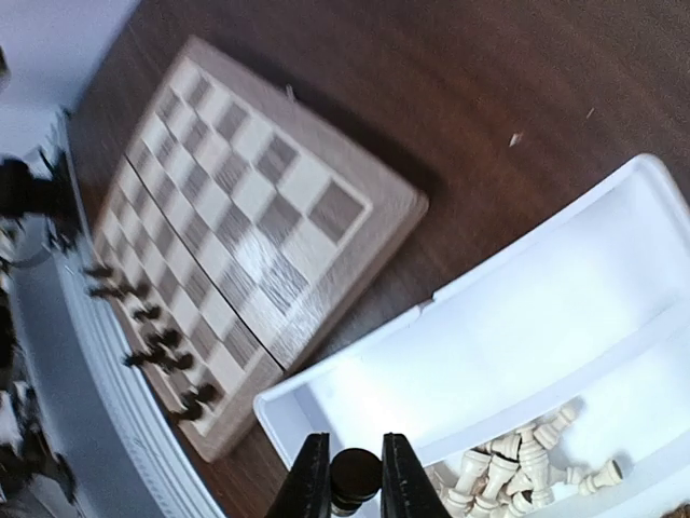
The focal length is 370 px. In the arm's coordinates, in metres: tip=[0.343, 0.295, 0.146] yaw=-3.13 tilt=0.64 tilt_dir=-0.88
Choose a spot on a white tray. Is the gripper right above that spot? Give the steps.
White tray: pixel (576, 312)
Spot straight below the gripper: (356, 452)
Error right in the picture ≈ 0.076 m
Error up in the picture ≈ 0.026 m
Picture right, in the arm's axes = (cos(yaw), sin(yaw)) = (cos(-3.13), sin(-3.13)) = (-1.000, -0.012)
Picture up, in the arm's axes = (-sin(yaw), cos(yaw)) = (0.012, -1.000)
Move = error right × picture right + error up × picture up = 0.076 × (-1.000, -0.012) + 0.026 × (0.012, -1.000) = (-0.076, -0.027) m
Goal = tip + move = (0.343, 0.295) + (-0.076, -0.027) = (0.267, 0.268) m
Distance to move = √((-0.076)² + (-0.027)²) = 0.081 m
Lined up (within 0.02 m)? 0.081 ≥ 0.02, so no
